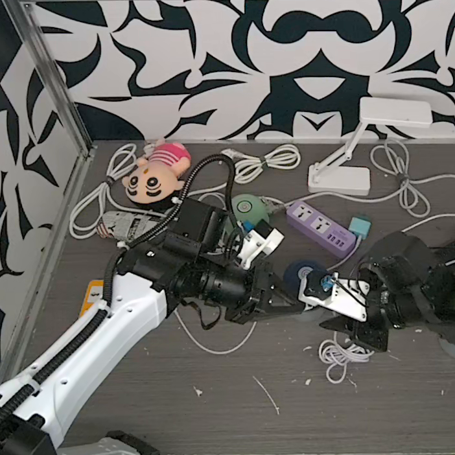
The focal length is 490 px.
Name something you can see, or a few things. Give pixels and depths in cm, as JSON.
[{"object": "cartoon head toy", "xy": [161, 167], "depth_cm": 106.8}]
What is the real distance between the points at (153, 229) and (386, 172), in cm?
66.4
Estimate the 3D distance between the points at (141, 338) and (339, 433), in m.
0.43
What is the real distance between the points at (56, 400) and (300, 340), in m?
0.53
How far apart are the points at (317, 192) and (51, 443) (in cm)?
77.3
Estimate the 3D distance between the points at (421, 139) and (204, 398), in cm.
80.4
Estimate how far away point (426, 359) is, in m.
0.89
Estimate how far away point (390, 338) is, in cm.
90.7
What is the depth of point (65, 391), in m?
0.44
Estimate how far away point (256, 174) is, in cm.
114.2
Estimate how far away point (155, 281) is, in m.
0.55
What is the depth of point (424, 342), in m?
0.91
